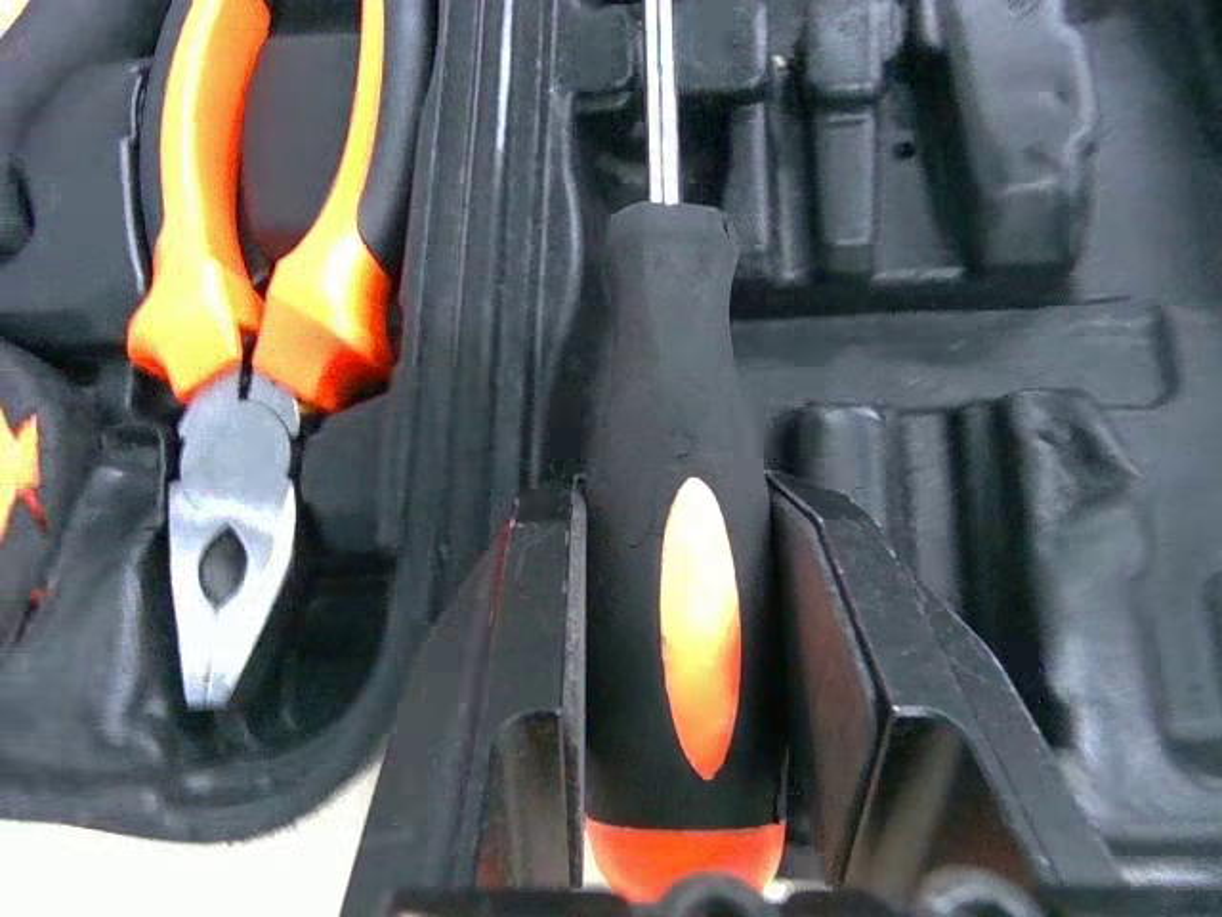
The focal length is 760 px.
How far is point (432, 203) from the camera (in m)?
0.110
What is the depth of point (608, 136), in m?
0.119
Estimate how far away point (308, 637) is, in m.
0.103
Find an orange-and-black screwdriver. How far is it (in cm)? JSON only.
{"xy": [676, 572], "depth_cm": 7.7}
